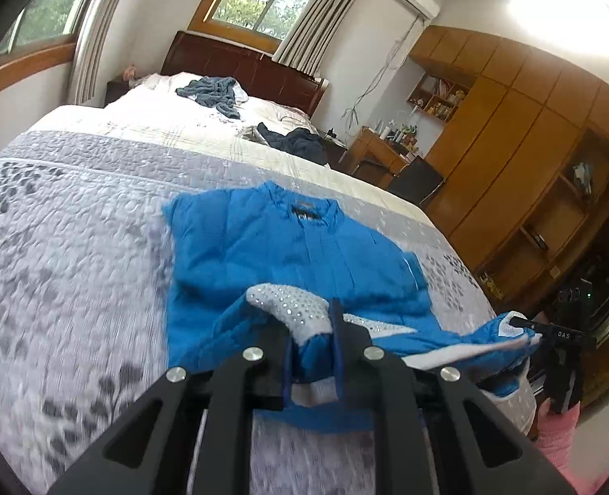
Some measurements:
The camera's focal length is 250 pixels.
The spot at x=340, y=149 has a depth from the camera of 2.69 m.
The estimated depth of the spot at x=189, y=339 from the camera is 0.21 m.
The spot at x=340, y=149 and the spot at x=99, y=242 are 2.77 m apart.
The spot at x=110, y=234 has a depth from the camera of 0.26 m.
